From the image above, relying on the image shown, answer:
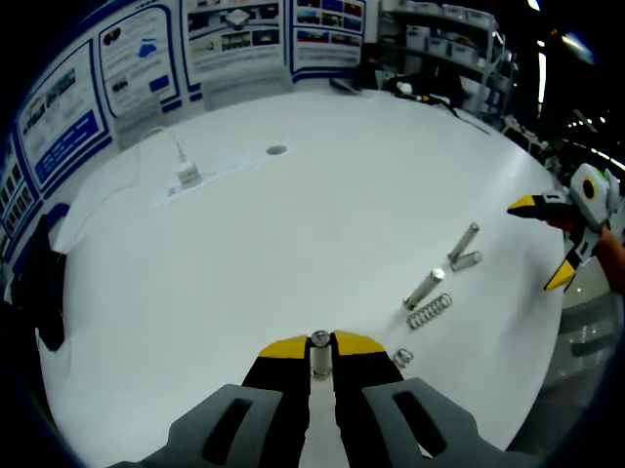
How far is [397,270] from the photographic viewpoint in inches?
8.07

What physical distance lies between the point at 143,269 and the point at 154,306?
0.206 ft

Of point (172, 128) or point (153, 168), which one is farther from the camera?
point (172, 128)

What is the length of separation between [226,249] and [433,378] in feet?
0.82

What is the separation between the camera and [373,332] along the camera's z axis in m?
0.16

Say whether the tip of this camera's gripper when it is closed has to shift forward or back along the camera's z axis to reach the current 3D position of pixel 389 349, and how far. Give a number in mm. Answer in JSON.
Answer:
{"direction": "forward", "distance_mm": 38}

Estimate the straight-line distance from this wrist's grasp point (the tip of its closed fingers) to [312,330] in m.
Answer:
0.06

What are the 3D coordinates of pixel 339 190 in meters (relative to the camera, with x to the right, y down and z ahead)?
(0.034, -0.069, 0.289)

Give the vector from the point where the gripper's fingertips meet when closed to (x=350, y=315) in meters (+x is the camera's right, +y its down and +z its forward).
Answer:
(0.027, 0.010, 0.060)

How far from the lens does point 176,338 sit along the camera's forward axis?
15.0 cm

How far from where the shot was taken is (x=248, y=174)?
0.32 m

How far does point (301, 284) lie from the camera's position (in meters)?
0.20

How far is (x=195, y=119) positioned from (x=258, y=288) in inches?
30.35

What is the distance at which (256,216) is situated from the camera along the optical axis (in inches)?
9.93

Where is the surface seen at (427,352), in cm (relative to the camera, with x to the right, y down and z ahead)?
(10.1, 10.3, 14.8)

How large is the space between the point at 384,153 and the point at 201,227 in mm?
352

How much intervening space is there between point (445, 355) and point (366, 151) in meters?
0.36

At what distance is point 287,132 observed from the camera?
435 mm

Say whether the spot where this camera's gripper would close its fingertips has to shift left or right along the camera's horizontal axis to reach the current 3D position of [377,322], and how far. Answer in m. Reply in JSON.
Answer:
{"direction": "right", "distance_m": 0.052}

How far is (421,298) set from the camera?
161 millimetres

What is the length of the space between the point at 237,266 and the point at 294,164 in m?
0.21

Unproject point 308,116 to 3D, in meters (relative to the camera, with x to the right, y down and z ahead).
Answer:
(-0.021, -0.351, 0.521)

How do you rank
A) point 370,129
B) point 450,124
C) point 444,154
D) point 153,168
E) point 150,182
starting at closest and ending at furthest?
point 150,182
point 153,168
point 444,154
point 370,129
point 450,124

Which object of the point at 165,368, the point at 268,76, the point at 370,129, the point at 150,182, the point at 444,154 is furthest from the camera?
the point at 268,76

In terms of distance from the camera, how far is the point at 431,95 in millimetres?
890

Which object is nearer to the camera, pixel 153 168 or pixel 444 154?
pixel 153 168

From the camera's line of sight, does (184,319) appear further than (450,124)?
No
